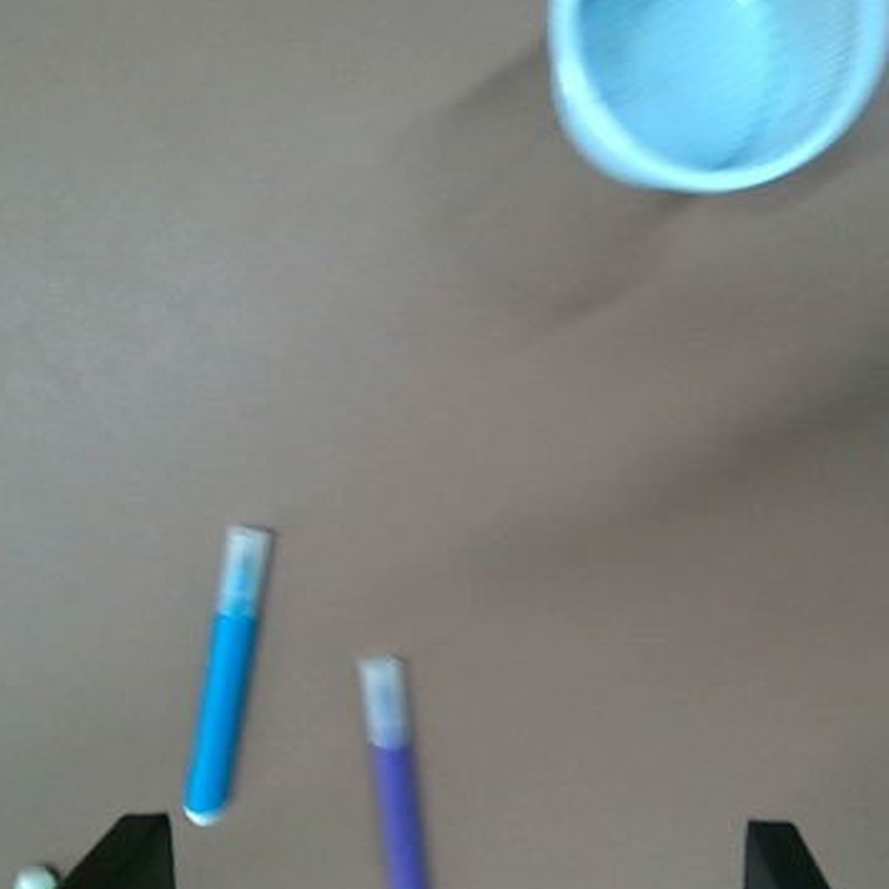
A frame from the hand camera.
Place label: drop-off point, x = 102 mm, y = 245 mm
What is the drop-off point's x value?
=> 102 mm
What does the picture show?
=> A gripper's view of a plain grey-brown surface with two capped markers, one blue and one purple, and part of a light blue mesh-sided cup.
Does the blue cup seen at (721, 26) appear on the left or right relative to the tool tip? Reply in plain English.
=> From what I can see, right.
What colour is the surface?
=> The surface is grey-brown.
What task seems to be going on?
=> The gripper may be about to pick up markers and put them in the cup.
